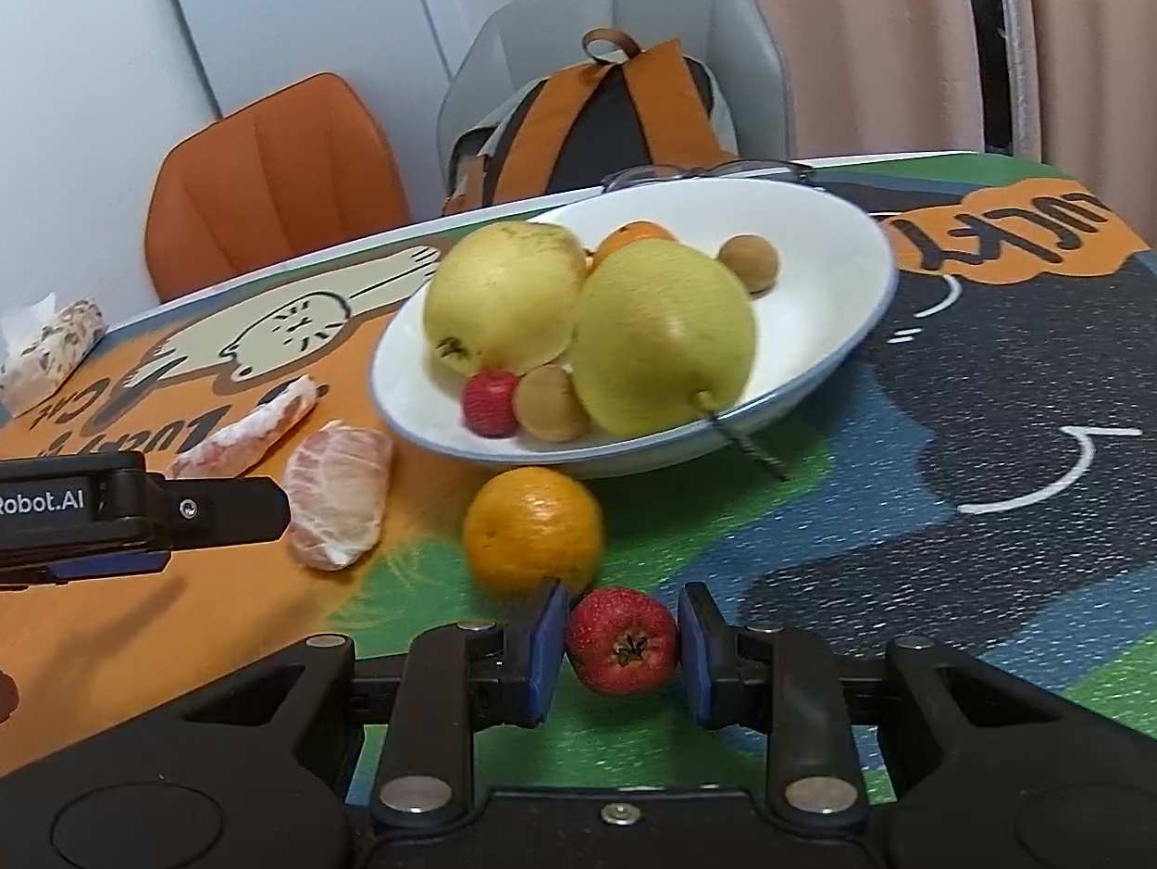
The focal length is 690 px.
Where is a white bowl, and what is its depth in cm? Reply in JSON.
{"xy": [824, 252], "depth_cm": 26.9}
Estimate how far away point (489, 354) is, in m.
0.25
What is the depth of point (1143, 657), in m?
0.13
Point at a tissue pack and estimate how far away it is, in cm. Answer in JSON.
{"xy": [46, 342], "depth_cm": 52.7}
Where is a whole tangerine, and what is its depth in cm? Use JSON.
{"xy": [532, 530], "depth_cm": 17.6}
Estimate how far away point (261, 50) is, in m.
0.98
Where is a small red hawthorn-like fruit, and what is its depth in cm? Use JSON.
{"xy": [622, 639], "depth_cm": 12.3}
